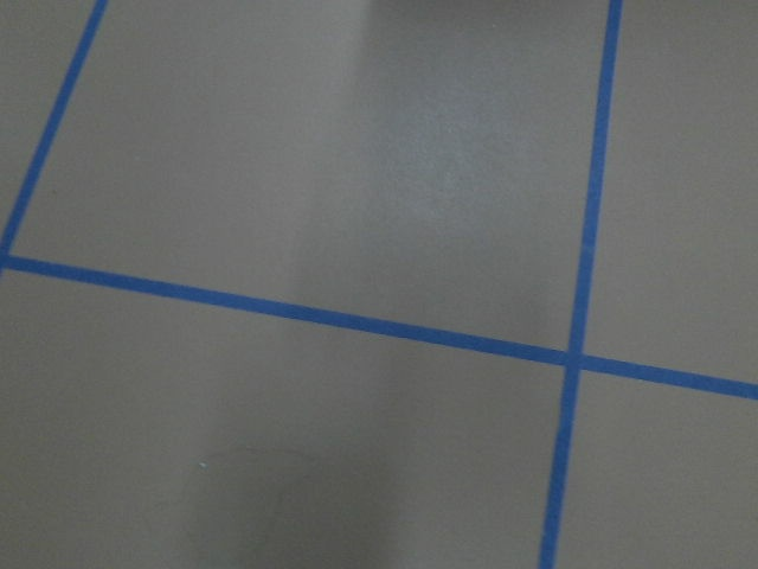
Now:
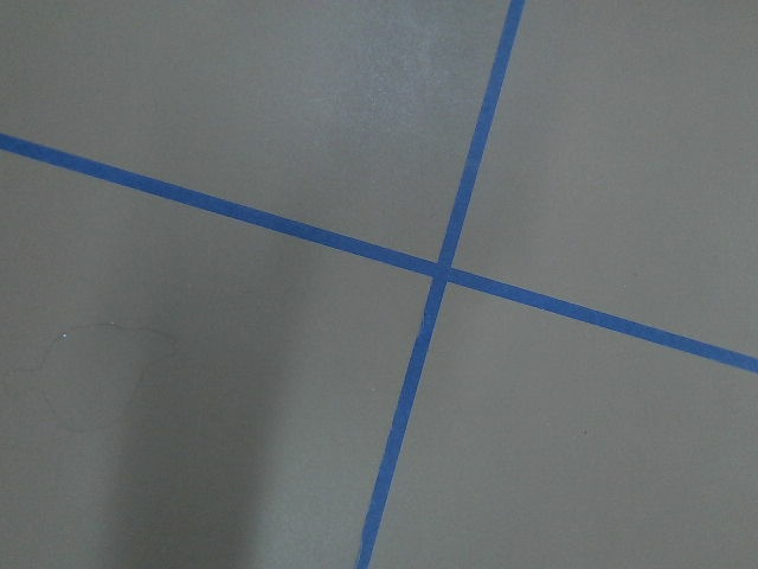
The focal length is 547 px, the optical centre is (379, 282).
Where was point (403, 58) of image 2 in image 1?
[502, 156]
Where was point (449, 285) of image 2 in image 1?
[583, 372]
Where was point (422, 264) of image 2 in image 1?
[551, 355]
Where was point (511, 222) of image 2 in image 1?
[636, 302]
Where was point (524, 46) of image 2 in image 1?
[618, 130]
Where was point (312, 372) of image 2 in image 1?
[453, 481]
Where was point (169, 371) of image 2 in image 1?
[308, 492]
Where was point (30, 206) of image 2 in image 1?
[164, 338]
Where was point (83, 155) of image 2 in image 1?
[211, 283]
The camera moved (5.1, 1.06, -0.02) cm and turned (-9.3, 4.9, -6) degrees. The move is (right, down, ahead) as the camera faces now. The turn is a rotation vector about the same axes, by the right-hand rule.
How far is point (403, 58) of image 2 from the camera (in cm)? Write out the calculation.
Same point in image 1: (502, 156)
Lens distortion: small
Without the rotation = (502, 156) rotated by (9.3, -4.9, 6) degrees = (476, 73)
Parallax in x = 476 - 403 = 73 px
Pixels from centre = 476 - 379 = 97 px
Depth = (focal length · move right - pixels from centre · move ahead) / parallax = (547 · 5.1 - 97 · (-0.02)) / 73 = (2789.7 - (-1.94)) / 73 = 2791.64 / 73 = 38.2 cm
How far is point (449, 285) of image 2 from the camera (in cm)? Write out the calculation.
Same point in image 1: (583, 372)
Lens distortion: small
Without the rotation = (583, 372) rotated by (9.3, -4.9, 6) degrees = (523, 299)
Parallax in x = 523 - 449 = 74 px
Pixels from centre = 523 - 379 = 144 px
Depth = (focal length · move right - pixels from centre · move ahead) / parallax = (547 · 5.1 - 144 · (-0.02)) / 74 = (2789.7 - (-2.88)) / 74 = 2792.58 / 74 = 37.7 cm
